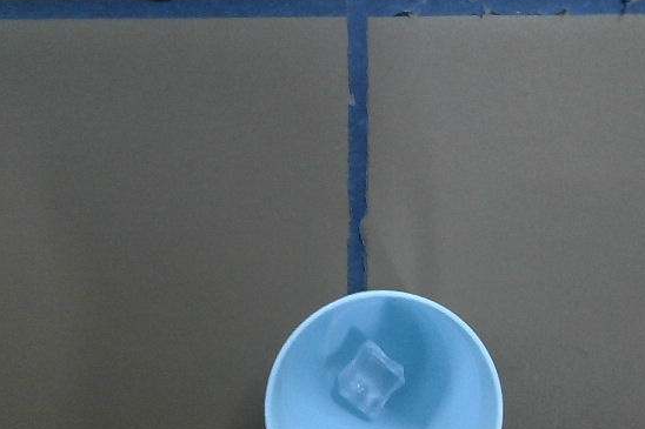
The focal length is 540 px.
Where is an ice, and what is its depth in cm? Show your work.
Pixel: (371, 379)
Endpoints: (350, 403), (388, 357)
Size in the image = sqrt((388 - 350)**2 + (403 - 357)**2) = 60 px
Real size ~ 2.7 cm
Depth = focal length * real size / size in the image = 540 * 2.7 / 60 = 24.3 cm
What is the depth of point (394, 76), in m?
0.257
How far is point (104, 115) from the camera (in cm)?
25.8
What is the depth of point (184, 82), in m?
0.258
